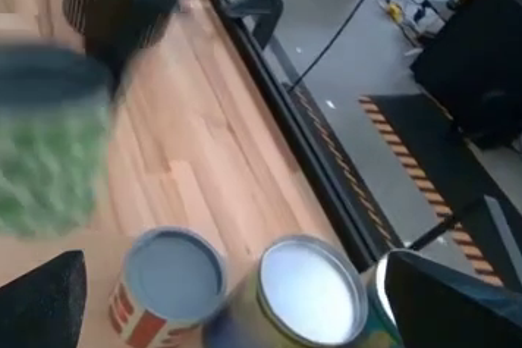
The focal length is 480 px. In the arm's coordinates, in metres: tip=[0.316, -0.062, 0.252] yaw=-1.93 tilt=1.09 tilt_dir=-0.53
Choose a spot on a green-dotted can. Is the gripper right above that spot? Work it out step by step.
Green-dotted can: pixel (24, 90)
Going straight down, the gripper lands: below the image
Offset right in the image ≈ -0.069 m
Offset up in the image ≈ 0.092 m
Image right, in the arm's axes = (cos(yaw), sin(yaw)) = (cos(-1.93), sin(-1.93)) = (-0.352, -0.936)
Image up, in the arm's axes = (-sin(yaw), cos(yaw)) = (0.936, -0.352)
Move = offset right × image right + offset up × image up = -0.069 × (-0.352, -0.936) + 0.092 × (0.936, -0.352) = (0.110, 0.032) m
New position = tip + move = (0.316, -0.062) + (0.110, 0.032) = (0.426, -0.030) m
Length of the move = √(0.110² + 0.032²) = 0.115 m
Lined up (within 0.02 m)? 0.115 ≥ 0.02, so no
